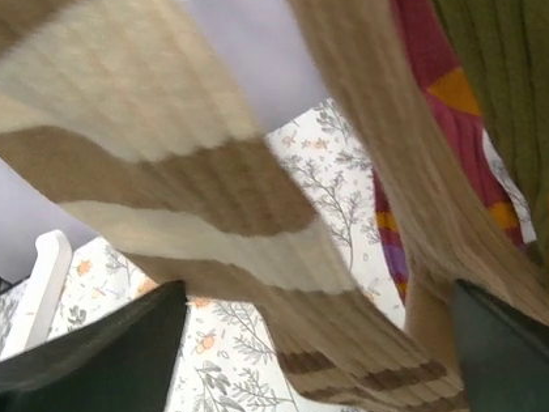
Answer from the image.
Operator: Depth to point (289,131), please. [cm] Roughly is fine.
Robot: 52 cm
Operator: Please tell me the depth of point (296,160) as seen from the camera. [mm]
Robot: 482 mm
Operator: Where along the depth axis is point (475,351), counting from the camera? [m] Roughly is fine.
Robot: 0.12 m
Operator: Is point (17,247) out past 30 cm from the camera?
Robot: yes
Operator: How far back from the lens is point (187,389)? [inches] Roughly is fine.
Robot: 15 in
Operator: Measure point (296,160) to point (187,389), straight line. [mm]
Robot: 221 mm
